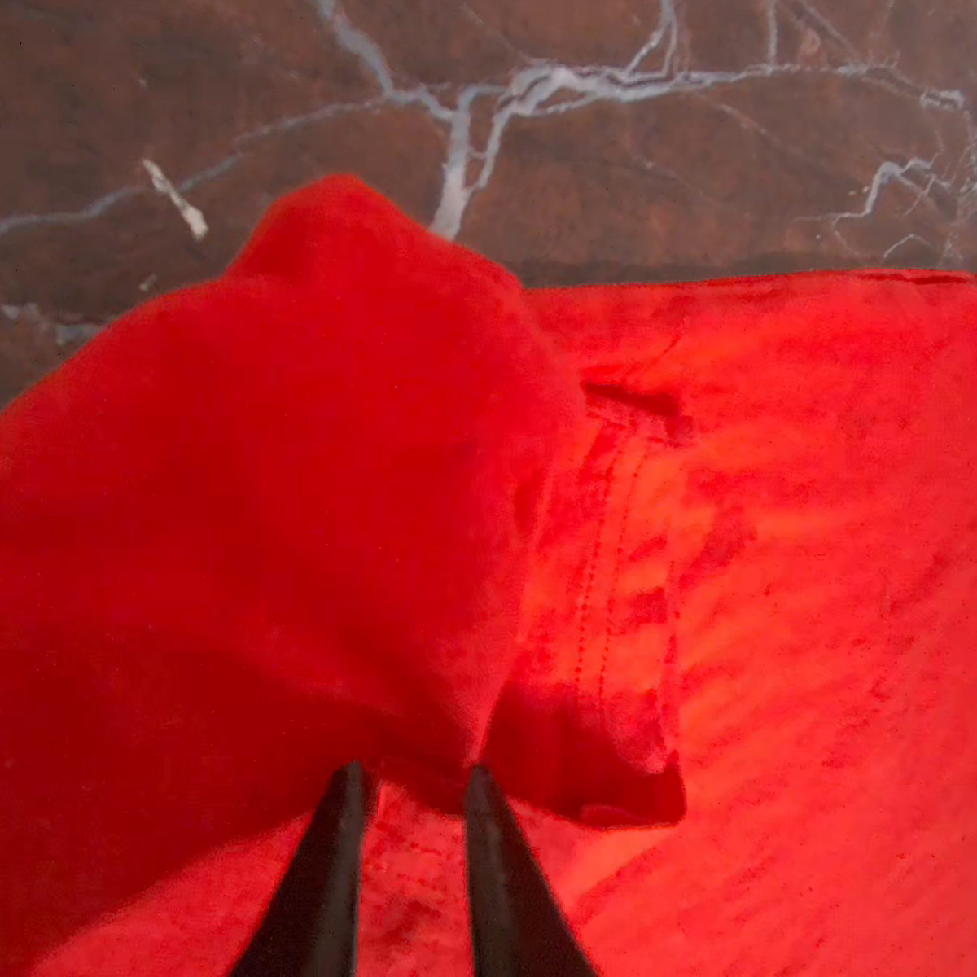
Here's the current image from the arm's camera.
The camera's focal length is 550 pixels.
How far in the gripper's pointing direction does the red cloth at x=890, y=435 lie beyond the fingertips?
About 79 mm.

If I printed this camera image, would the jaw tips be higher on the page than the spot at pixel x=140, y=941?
Yes.

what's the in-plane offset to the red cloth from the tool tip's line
134 mm right and 31 mm up.

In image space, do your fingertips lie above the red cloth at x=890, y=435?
No.

